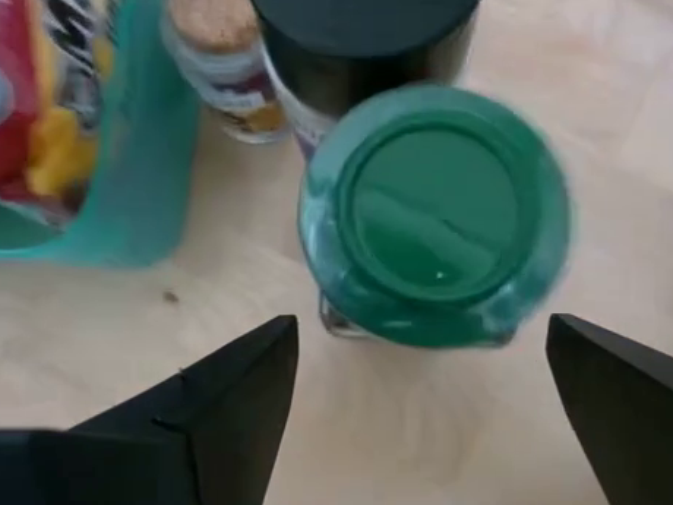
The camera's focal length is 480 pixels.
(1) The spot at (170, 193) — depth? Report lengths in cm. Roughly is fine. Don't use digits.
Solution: Eighteen centimetres.
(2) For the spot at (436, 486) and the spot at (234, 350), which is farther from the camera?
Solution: The spot at (436, 486).
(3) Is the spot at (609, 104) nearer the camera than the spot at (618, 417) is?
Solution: No.
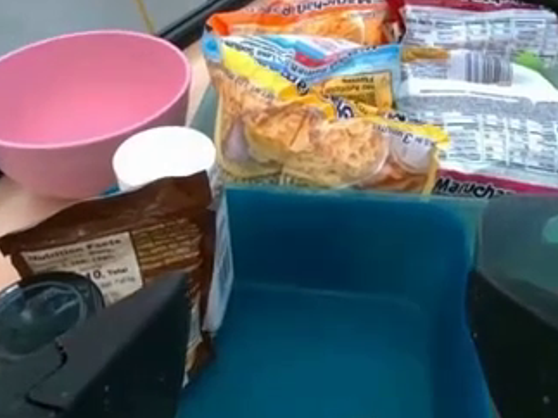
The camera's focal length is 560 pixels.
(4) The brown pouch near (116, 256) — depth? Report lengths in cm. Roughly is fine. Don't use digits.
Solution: Twenty-two centimetres.
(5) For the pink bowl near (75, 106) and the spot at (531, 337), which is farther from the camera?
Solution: The pink bowl near (75, 106).
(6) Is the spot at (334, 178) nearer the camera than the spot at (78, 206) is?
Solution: No.
